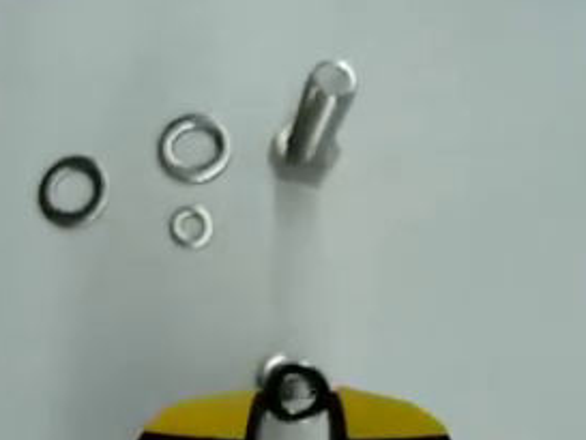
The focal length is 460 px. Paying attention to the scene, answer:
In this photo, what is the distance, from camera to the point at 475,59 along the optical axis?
261 millimetres

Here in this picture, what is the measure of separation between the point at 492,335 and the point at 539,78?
17.9cm

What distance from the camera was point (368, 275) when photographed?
8.16 inches

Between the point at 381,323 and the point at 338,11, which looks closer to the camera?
the point at 381,323

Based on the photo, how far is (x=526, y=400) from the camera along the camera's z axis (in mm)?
200

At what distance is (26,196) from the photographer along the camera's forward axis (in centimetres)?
19.3

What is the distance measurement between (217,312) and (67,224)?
80 millimetres

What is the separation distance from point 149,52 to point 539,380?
10.76 inches

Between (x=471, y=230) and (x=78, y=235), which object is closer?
(x=78, y=235)

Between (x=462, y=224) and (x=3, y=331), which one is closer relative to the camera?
(x=3, y=331)

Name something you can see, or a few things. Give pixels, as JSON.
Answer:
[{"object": "small washer", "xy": [316, 393]}]

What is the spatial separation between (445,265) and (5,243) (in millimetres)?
213

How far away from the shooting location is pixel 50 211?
0.630 feet

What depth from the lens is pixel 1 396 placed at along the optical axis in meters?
0.164

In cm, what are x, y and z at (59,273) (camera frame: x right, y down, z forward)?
(-10.5, 2.6, 18.6)

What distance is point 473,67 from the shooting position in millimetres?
258

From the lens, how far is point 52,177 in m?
0.197

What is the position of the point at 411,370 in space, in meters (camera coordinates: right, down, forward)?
(0.054, 0.069, 0.197)
